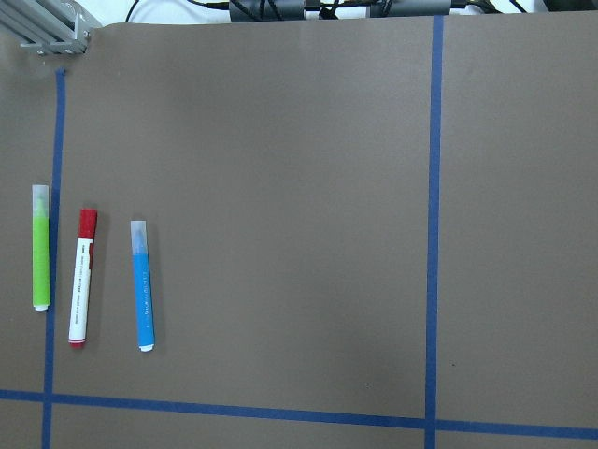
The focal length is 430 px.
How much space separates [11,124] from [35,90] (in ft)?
0.154

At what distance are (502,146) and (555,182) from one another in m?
0.060

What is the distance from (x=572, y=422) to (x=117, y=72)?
574 millimetres

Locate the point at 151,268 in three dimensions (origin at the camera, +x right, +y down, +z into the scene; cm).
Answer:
(-15.4, 4.8, 45.2)

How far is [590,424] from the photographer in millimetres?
396

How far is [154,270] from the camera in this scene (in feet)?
1.482

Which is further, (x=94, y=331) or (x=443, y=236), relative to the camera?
(x=94, y=331)

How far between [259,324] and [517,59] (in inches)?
14.40

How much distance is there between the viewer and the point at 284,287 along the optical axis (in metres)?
0.435

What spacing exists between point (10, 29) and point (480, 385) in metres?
0.576

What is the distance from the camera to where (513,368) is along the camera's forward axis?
406mm

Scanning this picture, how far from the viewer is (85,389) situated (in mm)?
452

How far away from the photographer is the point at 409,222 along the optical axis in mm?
425

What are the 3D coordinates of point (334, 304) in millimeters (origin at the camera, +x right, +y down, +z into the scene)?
(35, 81, 429)

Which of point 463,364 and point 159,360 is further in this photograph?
point 159,360

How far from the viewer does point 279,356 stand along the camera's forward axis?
43.1 centimetres

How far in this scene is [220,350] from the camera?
43.9 centimetres

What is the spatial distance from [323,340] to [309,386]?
0.047 metres

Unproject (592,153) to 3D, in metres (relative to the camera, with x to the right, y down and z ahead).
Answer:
(0.280, -0.066, 0.409)

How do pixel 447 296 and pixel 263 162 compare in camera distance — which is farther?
pixel 263 162

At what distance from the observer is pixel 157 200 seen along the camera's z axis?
45.6 cm
